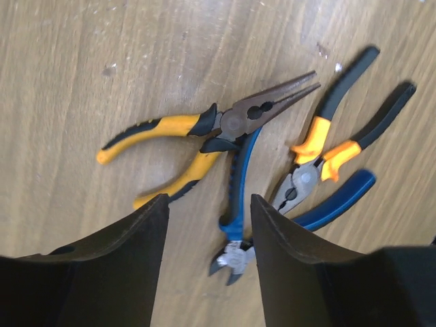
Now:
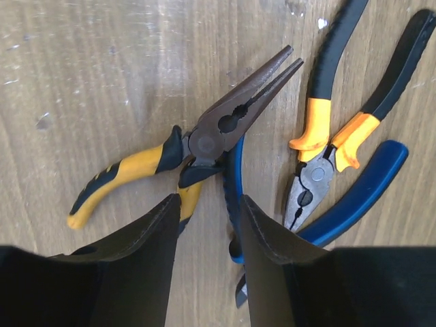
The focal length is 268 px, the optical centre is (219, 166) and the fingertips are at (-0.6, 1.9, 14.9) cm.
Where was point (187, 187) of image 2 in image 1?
[207, 153]
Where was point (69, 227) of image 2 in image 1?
[95, 160]
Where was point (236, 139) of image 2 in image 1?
[256, 126]
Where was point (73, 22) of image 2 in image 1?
[164, 6]
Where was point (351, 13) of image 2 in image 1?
[360, 66]
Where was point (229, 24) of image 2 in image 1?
[273, 46]
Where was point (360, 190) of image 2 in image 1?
[333, 201]
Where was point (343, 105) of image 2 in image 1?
[337, 132]
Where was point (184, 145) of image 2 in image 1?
[217, 119]
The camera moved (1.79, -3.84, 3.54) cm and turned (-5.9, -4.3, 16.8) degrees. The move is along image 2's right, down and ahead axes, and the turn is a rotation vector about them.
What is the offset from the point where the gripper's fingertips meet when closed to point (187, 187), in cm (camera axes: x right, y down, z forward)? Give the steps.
Match in image 1: (207, 153)
Lens distortion: small
Corrected for the turn = (207, 153) rotated by (5.9, 4.3, -16.8) degrees = (220, 127)
Shift in y = 127 - 187 = -60 px
Pixels from centre = 127 - 166 = -39 px
Depth = (focal length * move down - pixels from centre * move ahead) / shift = (268 * (-3.84) - (-39) * 3.54) / (-60) = (-1029.12 - (-138.06)) / (-60) = -891.06 / (-60) = 14.9 cm
Right of the camera = (x - centre x) * depth / focal length = (187 - 219) * 14.9 / 268 = -1.8 cm
Down from the camera = (y - centre y) * depth / focal length = (187 - 166) * 14.9 / 268 = 1.2 cm
From the fingertips = (right, down, depth) - fingertips = (-1.8, 1.2, 14.9) - (-0.6, 1.9, 14.9) = (-1.2, -0.7, 0.0) cm
Between the fingers? maybe
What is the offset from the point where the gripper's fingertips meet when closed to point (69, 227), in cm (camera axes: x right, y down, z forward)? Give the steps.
Match in image 1: (95, 160)
Lens distortion: small
Corrected for the turn = (95, 160) rotated by (5.9, 4.3, -16.8) degrees = (118, 166)
Shift in y = 166 - 227 = -61 px
Pixels from centre = 166 - 166 = 0 px
Depth = (focal length * move down - pixels from centre * move ahead) / shift = (268 * (-3.84) - 0 * 3.54) / (-61) = (-1029.12 - 0) / (-61) = -1029.12 / (-61) = 16.9 cm
Right of the camera: about -9.6 cm
Down from the camera: about 3.9 cm
From the fingertips = (right, down, depth) - fingertips = (-9.6, 3.9, 16.9) - (-0.6, 1.9, 14.9) = (-9.0, 2.0, 2.0) cm
Between the fingers? no
